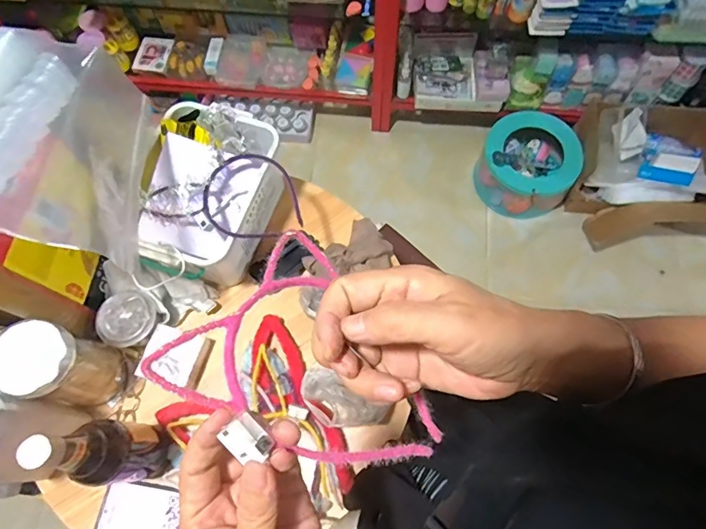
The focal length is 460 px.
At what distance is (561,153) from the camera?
56.66 inches

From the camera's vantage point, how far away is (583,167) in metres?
1.314

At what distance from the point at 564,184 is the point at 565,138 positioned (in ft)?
0.624

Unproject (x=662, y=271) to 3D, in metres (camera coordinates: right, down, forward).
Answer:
(0.916, 0.022, 1.354)

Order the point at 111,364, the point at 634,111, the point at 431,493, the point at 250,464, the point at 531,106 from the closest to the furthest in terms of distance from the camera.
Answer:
the point at 250,464, the point at 431,493, the point at 111,364, the point at 634,111, the point at 531,106

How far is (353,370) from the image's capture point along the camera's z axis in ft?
0.786

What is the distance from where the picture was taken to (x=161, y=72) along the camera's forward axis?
148.0 centimetres

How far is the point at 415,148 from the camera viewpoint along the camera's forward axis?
1.472 metres

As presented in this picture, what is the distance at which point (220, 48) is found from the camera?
4.769 ft

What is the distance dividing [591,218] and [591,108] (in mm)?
333

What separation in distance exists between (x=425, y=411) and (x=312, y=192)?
0.533 metres

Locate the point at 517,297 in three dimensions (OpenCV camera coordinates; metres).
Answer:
(0.489, 0.097, 1.361)

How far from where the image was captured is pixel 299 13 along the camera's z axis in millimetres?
1430

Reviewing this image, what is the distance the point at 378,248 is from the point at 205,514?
1.529 feet

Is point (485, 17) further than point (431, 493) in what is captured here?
Yes

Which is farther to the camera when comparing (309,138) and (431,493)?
(309,138)

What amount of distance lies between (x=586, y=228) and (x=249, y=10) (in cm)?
125.9

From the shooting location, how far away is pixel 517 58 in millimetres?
1368

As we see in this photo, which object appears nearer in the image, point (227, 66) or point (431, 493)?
point (431, 493)

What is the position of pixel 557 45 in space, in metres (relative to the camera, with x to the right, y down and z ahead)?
(0.545, -0.582, 1.215)

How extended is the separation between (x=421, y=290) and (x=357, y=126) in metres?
1.414

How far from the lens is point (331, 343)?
0.233m

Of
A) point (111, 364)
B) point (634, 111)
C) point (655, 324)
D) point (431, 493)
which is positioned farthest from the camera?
point (634, 111)
